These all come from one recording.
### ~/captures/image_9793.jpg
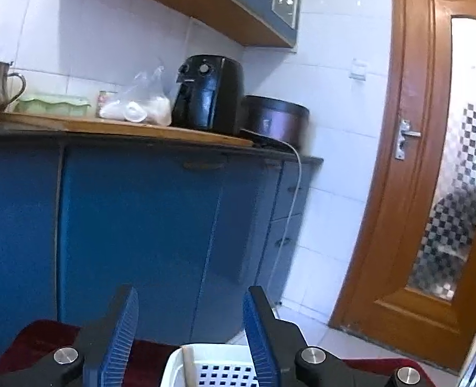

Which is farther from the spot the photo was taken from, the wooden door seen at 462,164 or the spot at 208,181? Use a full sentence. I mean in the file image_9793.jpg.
From the camera's viewpoint, the farther of the wooden door seen at 462,164 and the spot at 208,181 is the wooden door seen at 462,164.
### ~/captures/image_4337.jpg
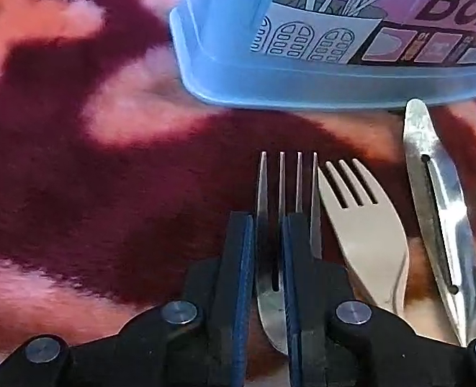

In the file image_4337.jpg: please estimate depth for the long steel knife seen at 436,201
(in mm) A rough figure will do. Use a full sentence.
The long steel knife seen at 436,201 sits 155 millimetres from the camera.
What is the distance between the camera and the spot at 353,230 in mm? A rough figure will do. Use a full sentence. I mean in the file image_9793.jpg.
The spot at 353,230 appears at a camera distance of 1446 millimetres.
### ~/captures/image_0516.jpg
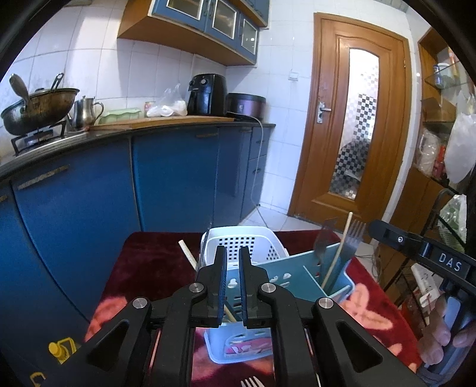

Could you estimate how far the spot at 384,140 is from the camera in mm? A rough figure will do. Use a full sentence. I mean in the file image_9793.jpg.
The range from the camera to the spot at 384,140 is 1343 millimetres.
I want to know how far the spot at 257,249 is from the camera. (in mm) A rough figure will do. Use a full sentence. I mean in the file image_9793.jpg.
The depth at the spot at 257,249 is 1192 millimetres.
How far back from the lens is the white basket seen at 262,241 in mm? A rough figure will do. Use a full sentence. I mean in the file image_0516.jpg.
From where the picture was taken, the white basket seen at 262,241 is about 328 millimetres away.
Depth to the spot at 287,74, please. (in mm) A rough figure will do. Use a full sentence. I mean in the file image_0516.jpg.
The distance between the lens and the spot at 287,74 is 1182 millimetres.
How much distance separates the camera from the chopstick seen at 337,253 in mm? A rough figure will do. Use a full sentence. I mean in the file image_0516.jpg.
The chopstick seen at 337,253 has a depth from the camera of 209 millimetres.
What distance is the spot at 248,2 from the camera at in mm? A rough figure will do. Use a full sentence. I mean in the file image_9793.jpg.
Along the camera's viewing axis, the spot at 248,2 is 1089 millimetres out.
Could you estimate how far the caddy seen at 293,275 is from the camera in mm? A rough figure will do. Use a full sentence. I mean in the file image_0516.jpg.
The caddy seen at 293,275 appears at a camera distance of 207 millimetres.
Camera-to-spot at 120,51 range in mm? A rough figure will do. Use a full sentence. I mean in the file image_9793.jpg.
The camera sees the spot at 120,51 at a depth of 1035 millimetres.
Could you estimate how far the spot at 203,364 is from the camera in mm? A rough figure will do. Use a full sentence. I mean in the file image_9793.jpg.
The spot at 203,364 lies at roughly 253 millimetres from the camera.
